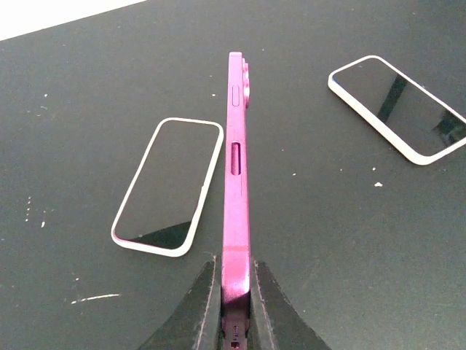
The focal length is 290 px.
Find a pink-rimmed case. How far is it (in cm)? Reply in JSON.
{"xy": [237, 249], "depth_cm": 8.3}
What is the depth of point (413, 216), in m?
0.25
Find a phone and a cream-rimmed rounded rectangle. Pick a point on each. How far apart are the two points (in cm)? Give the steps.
Phone: pixel (418, 123), depth ≈ 29.2 cm
Cream-rimmed rounded rectangle: pixel (180, 251), depth ≈ 24.4 cm
Difference across the image ≈ 26.5 cm
Depth difference = 29.2 - 24.4 = 4.8 cm
Straight-line distance = √(difference across the image² + depth difference²) = √(26.5² + 4.8²) = 26.9 cm
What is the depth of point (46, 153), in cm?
33.4
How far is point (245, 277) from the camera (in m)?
0.08
